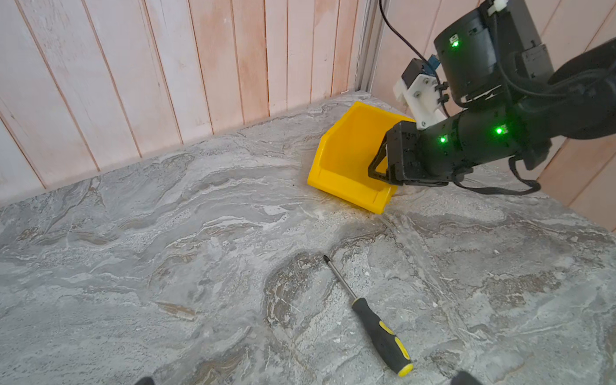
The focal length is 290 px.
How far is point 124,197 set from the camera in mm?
437

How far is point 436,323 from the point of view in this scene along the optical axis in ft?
1.086

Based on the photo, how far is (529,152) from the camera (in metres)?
0.267

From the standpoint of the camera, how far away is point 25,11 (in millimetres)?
377

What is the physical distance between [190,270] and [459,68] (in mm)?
352

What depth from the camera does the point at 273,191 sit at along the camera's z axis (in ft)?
1.548

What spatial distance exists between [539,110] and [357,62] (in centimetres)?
60.0

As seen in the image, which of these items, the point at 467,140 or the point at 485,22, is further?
the point at 467,140

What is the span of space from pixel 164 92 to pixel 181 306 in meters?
0.358

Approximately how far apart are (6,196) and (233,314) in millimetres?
410

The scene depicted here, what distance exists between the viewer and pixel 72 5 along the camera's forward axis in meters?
0.402

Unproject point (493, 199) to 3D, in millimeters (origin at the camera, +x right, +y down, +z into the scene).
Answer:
(313, 14, 502)

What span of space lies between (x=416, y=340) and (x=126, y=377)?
0.981 ft

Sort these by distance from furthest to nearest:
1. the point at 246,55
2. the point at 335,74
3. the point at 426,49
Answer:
the point at 335,74, the point at 426,49, the point at 246,55

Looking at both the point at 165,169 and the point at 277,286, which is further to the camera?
the point at 165,169

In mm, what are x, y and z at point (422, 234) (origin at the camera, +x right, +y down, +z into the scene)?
(167, 59, 430)

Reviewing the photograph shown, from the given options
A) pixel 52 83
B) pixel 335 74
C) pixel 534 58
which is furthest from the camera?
pixel 335 74

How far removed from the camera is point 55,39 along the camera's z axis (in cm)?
40.5

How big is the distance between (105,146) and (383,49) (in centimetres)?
63.3

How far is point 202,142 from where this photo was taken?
55.4cm

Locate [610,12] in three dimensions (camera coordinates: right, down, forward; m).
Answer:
(0.440, -0.242, 0.459)

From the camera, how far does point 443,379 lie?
0.287m

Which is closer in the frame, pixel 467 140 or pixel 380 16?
pixel 467 140
